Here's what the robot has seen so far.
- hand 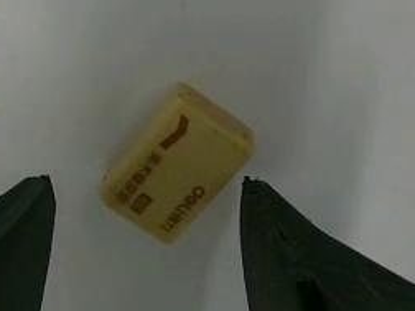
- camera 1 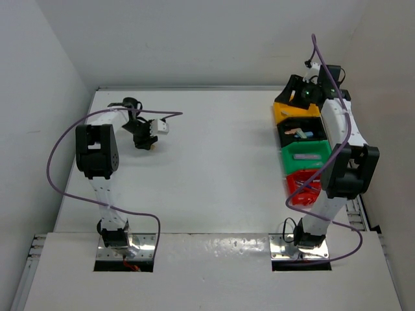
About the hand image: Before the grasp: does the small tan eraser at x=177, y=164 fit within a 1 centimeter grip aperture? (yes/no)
No.

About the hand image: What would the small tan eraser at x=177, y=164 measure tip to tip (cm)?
The true length of the small tan eraser at x=177, y=164, not its pixel size, is 3.4 centimeters.

